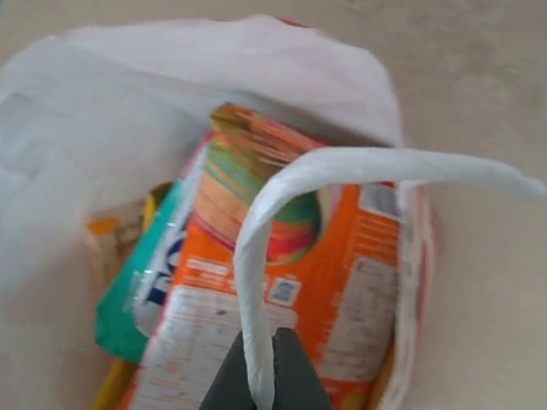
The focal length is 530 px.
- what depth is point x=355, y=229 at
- 0.247 meters
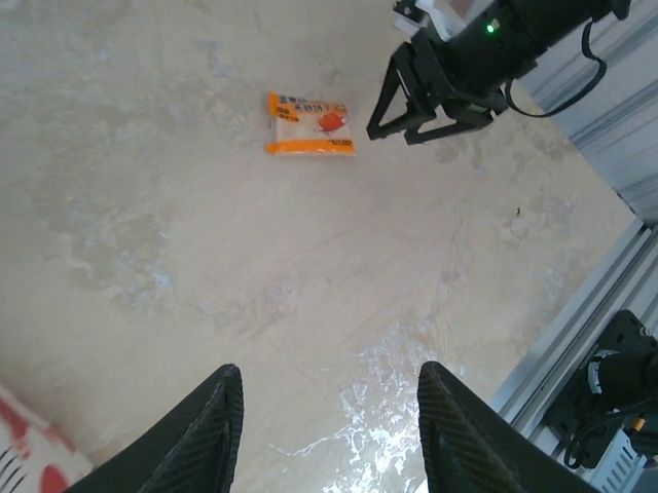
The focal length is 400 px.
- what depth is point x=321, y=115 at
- 0.460 meters
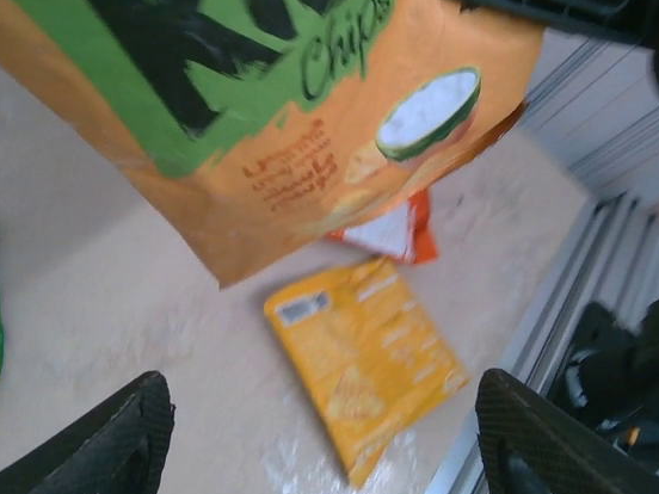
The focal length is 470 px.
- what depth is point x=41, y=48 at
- 0.090 meters
